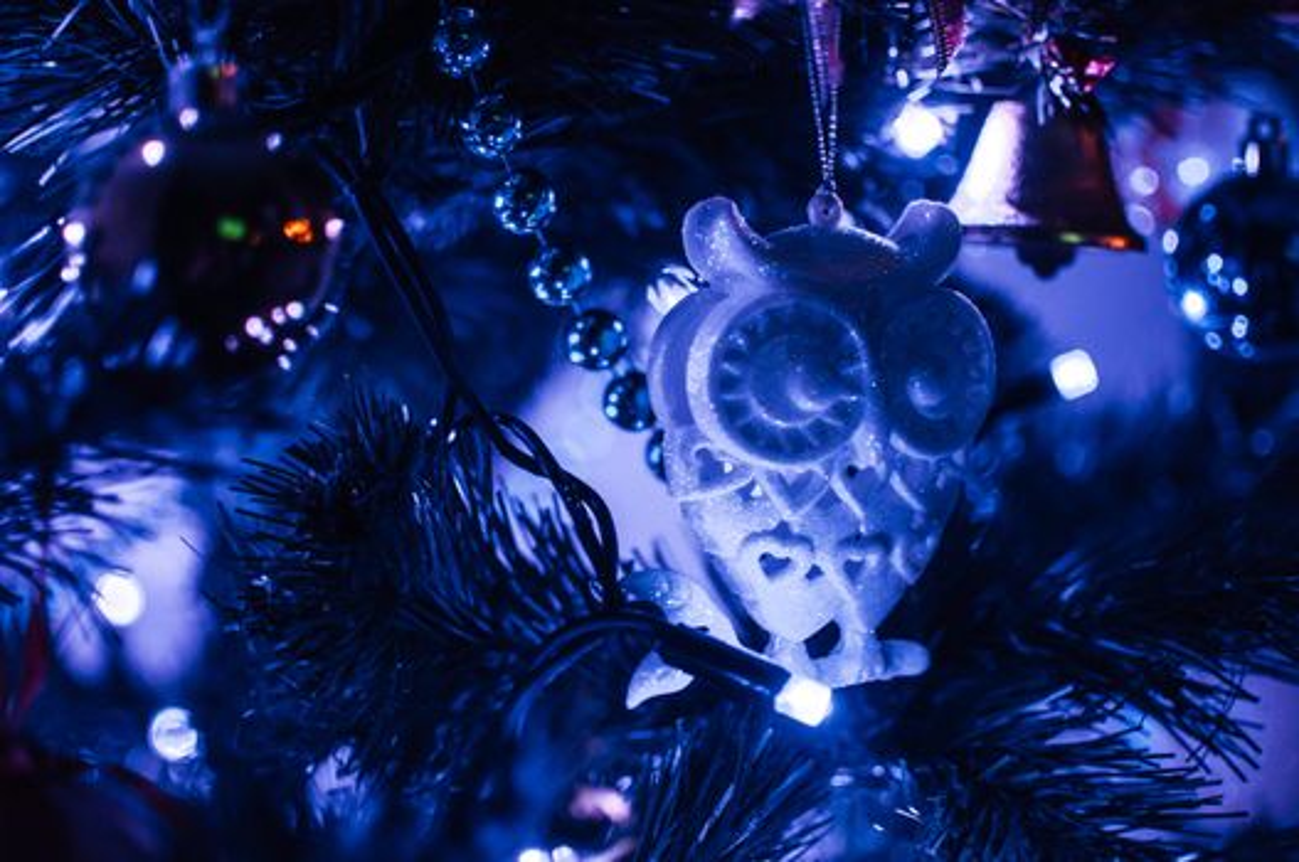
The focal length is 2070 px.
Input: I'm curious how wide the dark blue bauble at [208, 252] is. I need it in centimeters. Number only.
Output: 5
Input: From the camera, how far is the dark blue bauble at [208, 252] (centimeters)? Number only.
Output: 41
